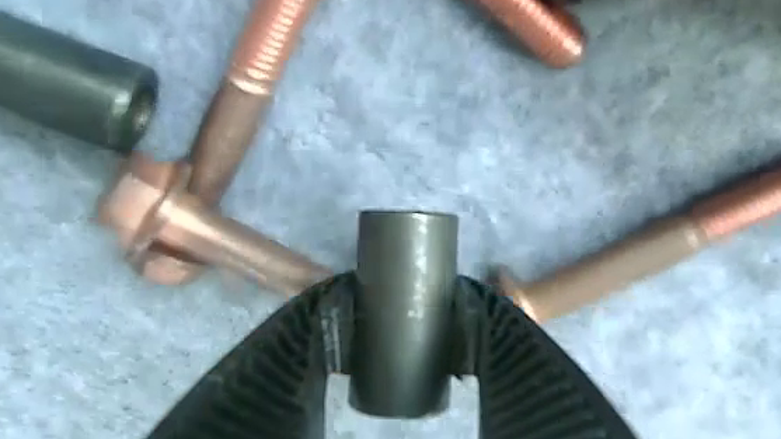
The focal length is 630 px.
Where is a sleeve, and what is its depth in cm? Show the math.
Position in the image: (405, 250)
Edge pixels: (398, 418), (410, 211)
Size in the image = √((410 − 398)² + (418 − 211)²) = 207 px
Physical size ≈ 3.7 cm
Distance = focal length × physical size ÷ size in the image = 630 × 3.7 ÷ 207 = 11.3 cm
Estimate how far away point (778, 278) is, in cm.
13.9
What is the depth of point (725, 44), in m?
0.117
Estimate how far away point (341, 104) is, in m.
0.124
